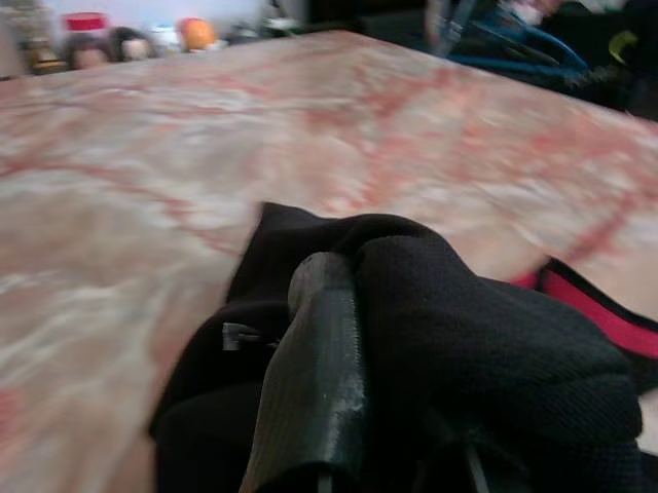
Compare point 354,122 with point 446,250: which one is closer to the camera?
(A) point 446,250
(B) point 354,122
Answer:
(A) point 446,250
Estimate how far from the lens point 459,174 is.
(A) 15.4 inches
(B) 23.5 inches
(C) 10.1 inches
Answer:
(A) 15.4 inches
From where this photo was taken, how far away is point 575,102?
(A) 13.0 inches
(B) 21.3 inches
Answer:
(B) 21.3 inches
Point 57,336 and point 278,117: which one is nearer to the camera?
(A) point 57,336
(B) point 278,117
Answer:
(A) point 57,336
